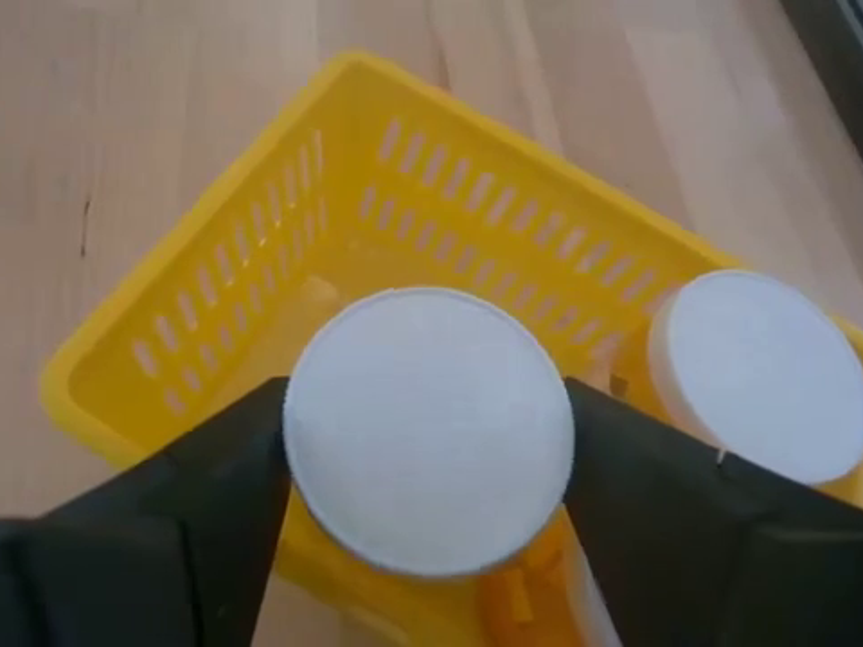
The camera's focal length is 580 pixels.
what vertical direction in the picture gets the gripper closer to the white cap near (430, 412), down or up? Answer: up
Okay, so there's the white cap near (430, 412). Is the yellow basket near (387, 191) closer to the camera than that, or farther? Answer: farther
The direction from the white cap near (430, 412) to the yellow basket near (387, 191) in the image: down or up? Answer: up
